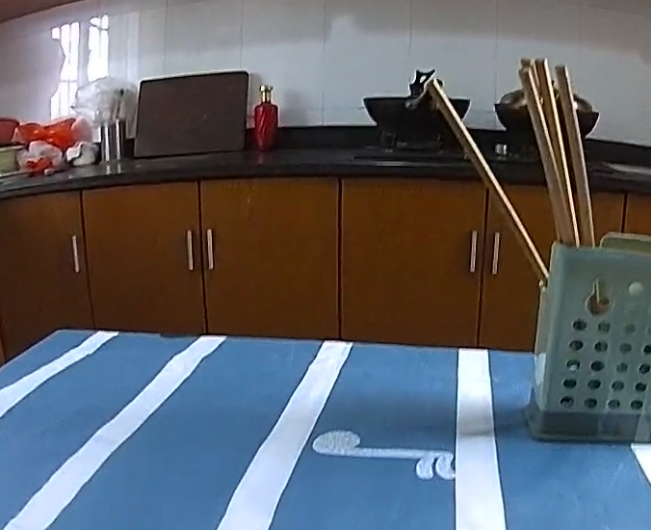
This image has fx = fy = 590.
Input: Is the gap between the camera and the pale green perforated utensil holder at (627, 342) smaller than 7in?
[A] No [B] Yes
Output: A
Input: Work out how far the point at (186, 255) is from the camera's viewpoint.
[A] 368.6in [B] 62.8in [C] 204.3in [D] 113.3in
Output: B
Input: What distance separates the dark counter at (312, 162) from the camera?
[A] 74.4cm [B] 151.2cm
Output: B
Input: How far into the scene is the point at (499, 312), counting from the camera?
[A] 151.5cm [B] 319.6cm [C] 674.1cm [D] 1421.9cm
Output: A
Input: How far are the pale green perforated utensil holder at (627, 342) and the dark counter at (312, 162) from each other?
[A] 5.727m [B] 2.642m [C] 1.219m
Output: C
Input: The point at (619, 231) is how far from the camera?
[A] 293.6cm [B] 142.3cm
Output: B
